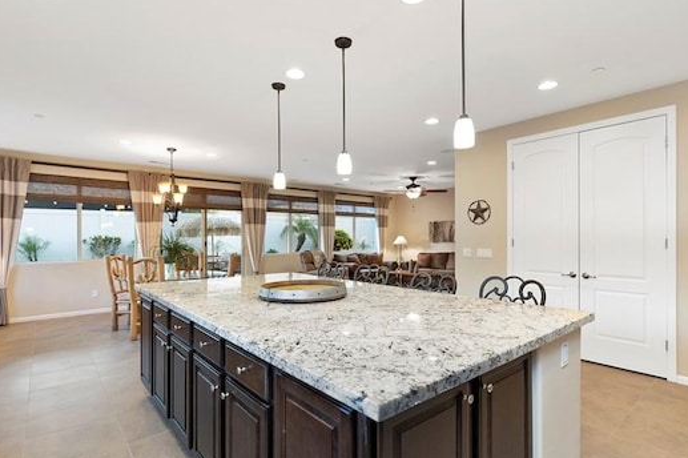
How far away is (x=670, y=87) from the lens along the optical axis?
3.21 metres

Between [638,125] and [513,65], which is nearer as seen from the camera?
[513,65]

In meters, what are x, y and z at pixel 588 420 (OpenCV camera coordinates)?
(1.75, 1.37, 2.54)

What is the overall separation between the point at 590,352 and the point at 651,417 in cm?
119

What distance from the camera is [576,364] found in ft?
6.02

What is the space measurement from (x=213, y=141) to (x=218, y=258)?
136 inches

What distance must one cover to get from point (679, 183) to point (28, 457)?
5.27m

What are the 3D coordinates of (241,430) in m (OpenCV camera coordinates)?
(-0.43, 0.86, 1.56)

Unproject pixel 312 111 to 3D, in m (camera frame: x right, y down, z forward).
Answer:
(-0.33, -1.25, 3.94)

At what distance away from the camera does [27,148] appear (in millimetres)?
5503

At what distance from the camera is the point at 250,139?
5.01 metres

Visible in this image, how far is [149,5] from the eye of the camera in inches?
85.4

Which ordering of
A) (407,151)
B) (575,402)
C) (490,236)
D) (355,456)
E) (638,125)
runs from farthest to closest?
(407,151)
(490,236)
(638,125)
(575,402)
(355,456)

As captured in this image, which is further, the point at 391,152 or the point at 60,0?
the point at 391,152

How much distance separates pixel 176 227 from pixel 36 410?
16.2 feet

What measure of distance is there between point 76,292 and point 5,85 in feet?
13.2

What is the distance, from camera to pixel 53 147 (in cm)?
543

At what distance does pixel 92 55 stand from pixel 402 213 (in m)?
9.12

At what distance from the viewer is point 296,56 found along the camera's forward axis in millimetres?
2754

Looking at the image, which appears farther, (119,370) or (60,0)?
(119,370)

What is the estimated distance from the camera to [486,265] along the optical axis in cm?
456

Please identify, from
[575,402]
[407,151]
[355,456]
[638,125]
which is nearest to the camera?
[355,456]

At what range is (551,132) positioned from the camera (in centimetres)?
396
